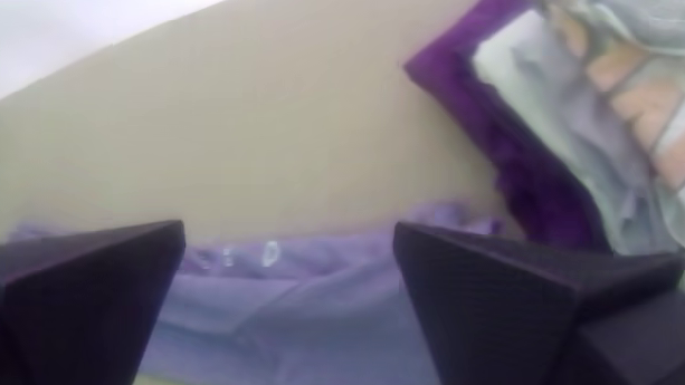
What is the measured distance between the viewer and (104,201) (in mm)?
399

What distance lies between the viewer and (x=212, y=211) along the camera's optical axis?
1.161 ft

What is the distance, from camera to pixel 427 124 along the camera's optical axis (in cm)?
31.2

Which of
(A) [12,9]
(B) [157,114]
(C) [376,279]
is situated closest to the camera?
(C) [376,279]

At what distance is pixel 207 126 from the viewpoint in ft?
1.223

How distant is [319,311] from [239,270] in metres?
0.078

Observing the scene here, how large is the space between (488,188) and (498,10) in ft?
0.465

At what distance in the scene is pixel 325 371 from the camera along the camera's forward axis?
298 mm

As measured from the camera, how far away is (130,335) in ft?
0.252

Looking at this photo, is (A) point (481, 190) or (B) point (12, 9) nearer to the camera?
(A) point (481, 190)

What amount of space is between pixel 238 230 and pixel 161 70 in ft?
0.742

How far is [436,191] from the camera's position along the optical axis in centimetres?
30.1

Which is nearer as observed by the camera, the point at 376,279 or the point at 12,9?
the point at 376,279

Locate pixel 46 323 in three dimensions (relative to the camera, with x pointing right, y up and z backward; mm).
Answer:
(-48, -25, -48)

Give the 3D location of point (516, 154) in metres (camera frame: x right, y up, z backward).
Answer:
(0.123, 0.022, -0.249)

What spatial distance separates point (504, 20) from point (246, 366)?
0.360m

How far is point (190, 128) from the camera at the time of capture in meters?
0.378

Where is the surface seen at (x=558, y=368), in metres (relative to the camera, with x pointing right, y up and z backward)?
(0.037, -0.031, -0.052)

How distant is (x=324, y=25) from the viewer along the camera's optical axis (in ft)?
1.160

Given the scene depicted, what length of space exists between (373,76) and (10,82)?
0.971 meters

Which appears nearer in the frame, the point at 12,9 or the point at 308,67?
the point at 308,67

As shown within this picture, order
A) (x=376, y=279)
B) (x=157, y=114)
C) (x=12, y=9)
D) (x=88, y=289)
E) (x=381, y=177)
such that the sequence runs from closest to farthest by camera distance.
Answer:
1. (x=88, y=289)
2. (x=376, y=279)
3. (x=381, y=177)
4. (x=157, y=114)
5. (x=12, y=9)

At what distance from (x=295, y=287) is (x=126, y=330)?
212 millimetres
